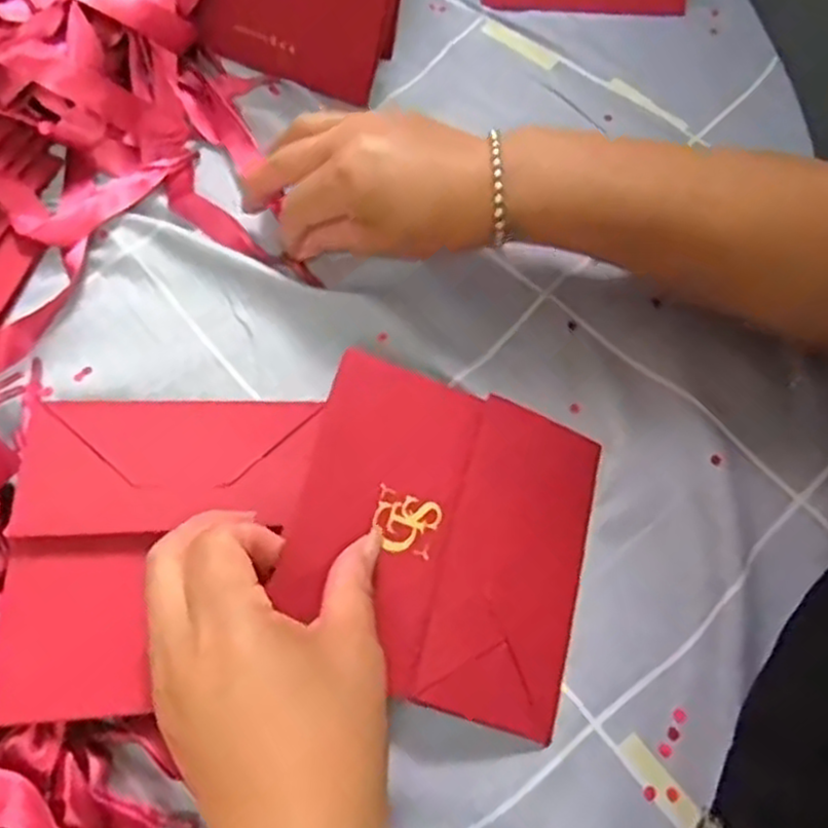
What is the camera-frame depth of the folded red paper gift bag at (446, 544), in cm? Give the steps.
Opposite edges: (299, 497), (578, 591)
True span across the line of sight ≈ 13.3 cm
Span in pixels = √((578 − 299)² + (591 − 497)²) = 294 px
Focal length ≈ 760 px
Depth = focal length × true span / span in pixels = 760 × 13.3 / 294 = 34.4 cm
